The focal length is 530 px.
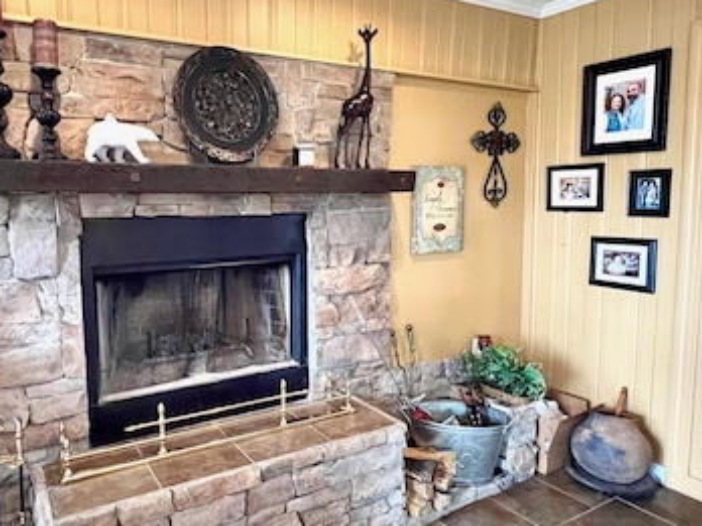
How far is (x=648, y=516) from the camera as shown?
2724 mm

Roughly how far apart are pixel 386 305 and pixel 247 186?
3.58 feet

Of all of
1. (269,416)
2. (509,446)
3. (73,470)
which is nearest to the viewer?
(73,470)

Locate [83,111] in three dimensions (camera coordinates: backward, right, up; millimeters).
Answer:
(-1859, -1007, 569)

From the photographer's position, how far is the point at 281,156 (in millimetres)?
2378

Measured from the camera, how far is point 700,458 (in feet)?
9.48

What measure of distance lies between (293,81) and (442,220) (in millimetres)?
1164

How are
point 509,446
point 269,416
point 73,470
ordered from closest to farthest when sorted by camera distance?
point 73,470 < point 269,416 < point 509,446

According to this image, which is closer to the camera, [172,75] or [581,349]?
[172,75]

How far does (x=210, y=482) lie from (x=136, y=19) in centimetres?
175

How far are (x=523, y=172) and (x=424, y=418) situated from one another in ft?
5.37

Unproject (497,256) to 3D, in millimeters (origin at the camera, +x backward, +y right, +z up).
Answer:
(-3377, 839, 41)

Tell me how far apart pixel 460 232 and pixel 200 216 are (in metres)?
1.58

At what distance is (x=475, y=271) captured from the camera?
10.7 ft

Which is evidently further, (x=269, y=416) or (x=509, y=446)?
(x=509, y=446)

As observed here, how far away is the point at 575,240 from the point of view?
327cm

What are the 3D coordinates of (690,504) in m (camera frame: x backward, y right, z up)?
(-2.85, 1.58, -1.15)

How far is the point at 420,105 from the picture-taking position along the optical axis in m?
2.92

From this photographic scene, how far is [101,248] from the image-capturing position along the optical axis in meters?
1.96

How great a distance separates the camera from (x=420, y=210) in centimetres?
296

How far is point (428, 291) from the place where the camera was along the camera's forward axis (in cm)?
306

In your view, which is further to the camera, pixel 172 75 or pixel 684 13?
pixel 684 13

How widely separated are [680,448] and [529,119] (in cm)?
192
